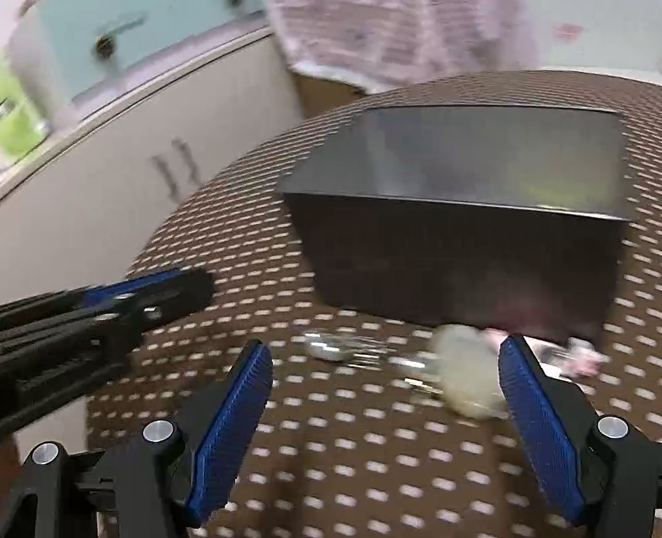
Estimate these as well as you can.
What's the z-distance of pixel column 655, row 158 from the camera?
[A] 0.11 m [B] 0.23 m [C] 0.03 m [D] 0.05 m
Answer: B
Find the distance between pixel column 572, row 276 and the camera.
[A] 0.13 m [B] 0.55 m [C] 0.27 m
Answer: A
From where the camera sits, does pixel column 570, row 223 lie nearer than pixel column 402, row 303?
[A] No [B] Yes
Answer: B
How far into the scene is pixel column 78, row 421, counting from the camera?
[A] 0.33 m [B] 0.68 m
Answer: B
Between pixel column 78, row 421 and pixel column 655, row 158, how far is it?
[A] 0.94 m [B] 1.61 m
Answer: A
Work out how far pixel column 84, row 83 is from the camera's viewpoint.
[A] 4.20 m [B] 1.31 m [C] 0.73 m [D] 2.35 m
Answer: C
How far is pixel column 448, row 460 from me, looking through this camera?
[A] 0.14 m [B] 0.07 m [C] 0.25 m
Answer: A
